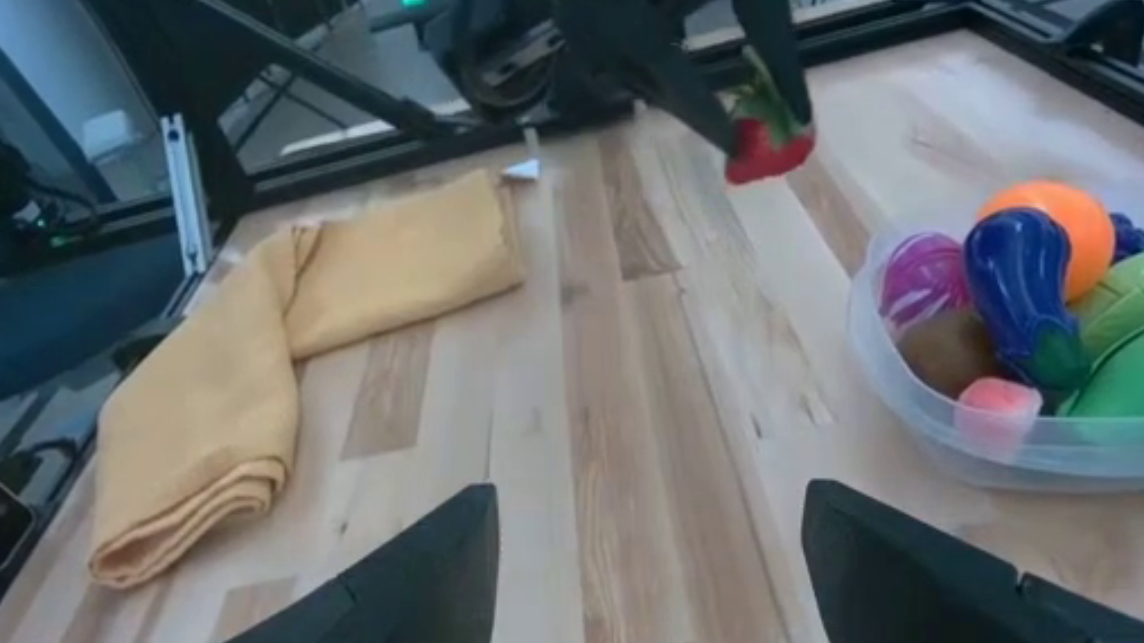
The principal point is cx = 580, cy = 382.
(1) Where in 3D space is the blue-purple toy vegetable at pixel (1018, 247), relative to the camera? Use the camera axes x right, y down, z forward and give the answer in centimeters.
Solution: (16.5, -5.2, 27.7)
